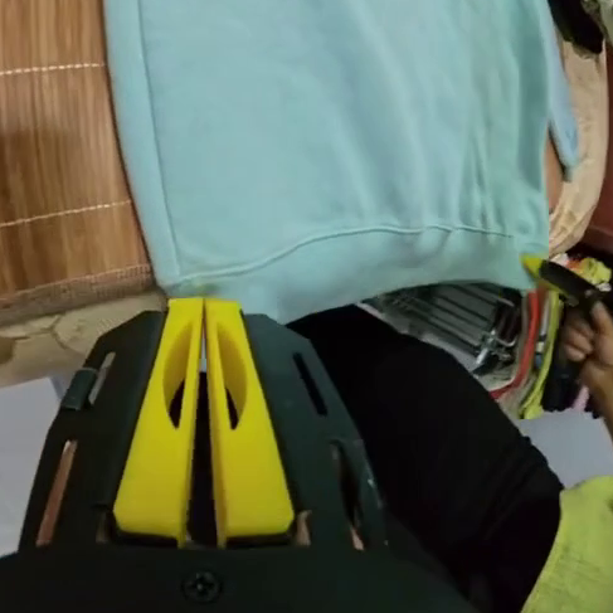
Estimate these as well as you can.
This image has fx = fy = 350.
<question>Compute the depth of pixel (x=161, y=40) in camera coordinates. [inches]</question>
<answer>5.6 inches.</answer>
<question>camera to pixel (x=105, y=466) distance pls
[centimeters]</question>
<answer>6.0 centimeters.</answer>
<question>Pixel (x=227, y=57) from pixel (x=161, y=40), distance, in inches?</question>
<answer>1.6 inches.</answer>
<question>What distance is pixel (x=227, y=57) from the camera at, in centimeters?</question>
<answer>17.1 centimeters.</answer>
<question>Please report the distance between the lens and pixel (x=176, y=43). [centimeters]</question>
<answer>14.8 centimeters.</answer>
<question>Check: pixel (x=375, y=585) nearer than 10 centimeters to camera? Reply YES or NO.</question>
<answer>YES.</answer>
